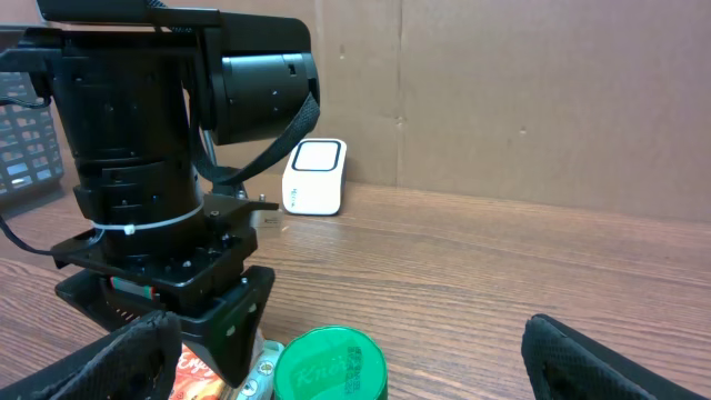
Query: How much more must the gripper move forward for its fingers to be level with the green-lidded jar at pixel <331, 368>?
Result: around 7.5 centimeters
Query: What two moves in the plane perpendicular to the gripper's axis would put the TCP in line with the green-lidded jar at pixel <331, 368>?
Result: 1.2 centimeters to the left, 10.3 centimeters down
